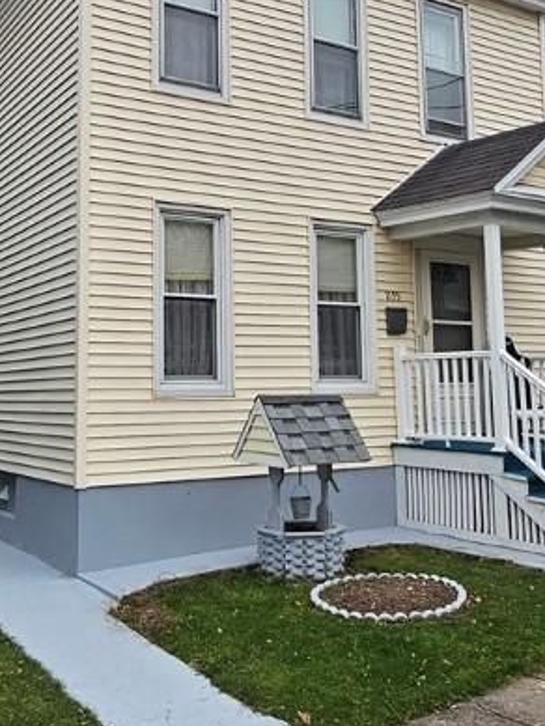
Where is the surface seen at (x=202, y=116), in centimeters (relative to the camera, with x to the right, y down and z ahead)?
(-72, -253, 848)

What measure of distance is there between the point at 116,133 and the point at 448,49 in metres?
4.93

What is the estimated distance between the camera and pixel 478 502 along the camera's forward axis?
28.7 ft

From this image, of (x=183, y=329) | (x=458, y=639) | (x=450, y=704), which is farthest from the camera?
(x=183, y=329)

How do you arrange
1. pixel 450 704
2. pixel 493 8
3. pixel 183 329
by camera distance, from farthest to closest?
pixel 493 8 → pixel 183 329 → pixel 450 704

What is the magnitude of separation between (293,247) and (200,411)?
2.08 metres

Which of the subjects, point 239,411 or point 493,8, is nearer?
point 239,411

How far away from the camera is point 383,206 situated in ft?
31.5

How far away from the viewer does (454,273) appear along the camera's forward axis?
10503 mm

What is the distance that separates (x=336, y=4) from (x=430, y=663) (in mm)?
7339

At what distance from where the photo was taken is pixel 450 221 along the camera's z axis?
29.5ft

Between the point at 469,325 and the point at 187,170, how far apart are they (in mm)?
4216

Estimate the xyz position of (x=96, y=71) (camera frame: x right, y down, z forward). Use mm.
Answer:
(-1675, -2771, 7788)

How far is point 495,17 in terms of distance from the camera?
11.0 metres

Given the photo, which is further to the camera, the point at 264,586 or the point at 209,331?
the point at 209,331

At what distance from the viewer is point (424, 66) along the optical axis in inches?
405

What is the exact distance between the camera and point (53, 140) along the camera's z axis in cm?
838

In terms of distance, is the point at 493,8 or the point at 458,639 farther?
the point at 493,8

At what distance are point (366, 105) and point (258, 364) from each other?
341 cm

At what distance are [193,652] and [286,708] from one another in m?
1.06

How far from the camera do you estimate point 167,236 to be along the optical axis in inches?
326

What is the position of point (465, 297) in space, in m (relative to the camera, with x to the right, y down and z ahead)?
(2.39, -0.83, 10.62)

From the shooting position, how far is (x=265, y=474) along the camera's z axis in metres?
8.72
